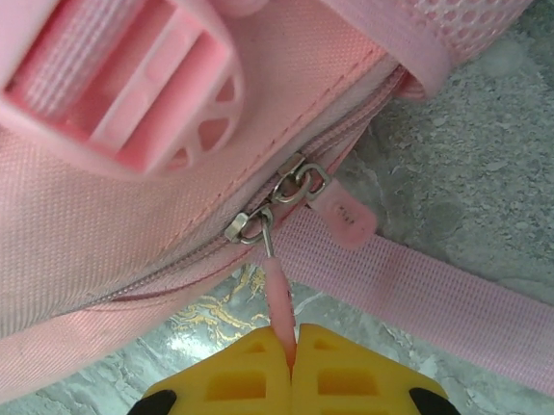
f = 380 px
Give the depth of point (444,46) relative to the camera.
approx. 0.073 m

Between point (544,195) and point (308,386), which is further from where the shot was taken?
point (544,195)

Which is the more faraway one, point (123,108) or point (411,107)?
point (411,107)

